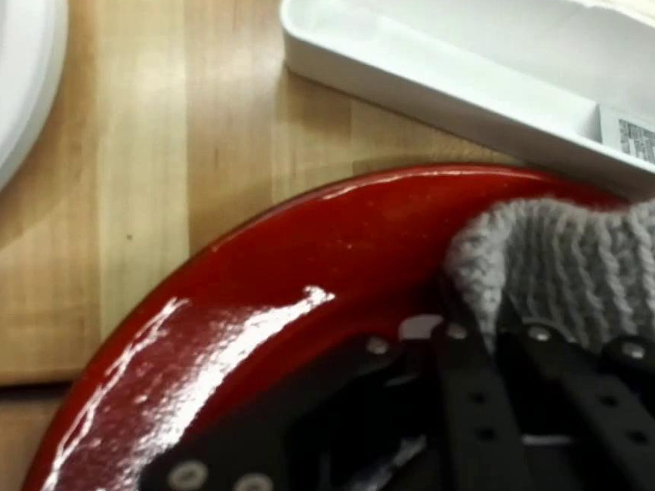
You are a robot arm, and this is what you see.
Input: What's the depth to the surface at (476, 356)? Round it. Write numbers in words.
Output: eleven centimetres
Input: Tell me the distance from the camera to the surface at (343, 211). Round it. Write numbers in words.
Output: sixteen centimetres
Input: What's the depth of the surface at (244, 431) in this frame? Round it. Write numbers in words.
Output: nine centimetres
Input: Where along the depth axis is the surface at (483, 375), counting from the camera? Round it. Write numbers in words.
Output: ten centimetres
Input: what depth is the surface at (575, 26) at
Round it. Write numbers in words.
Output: fifteen centimetres
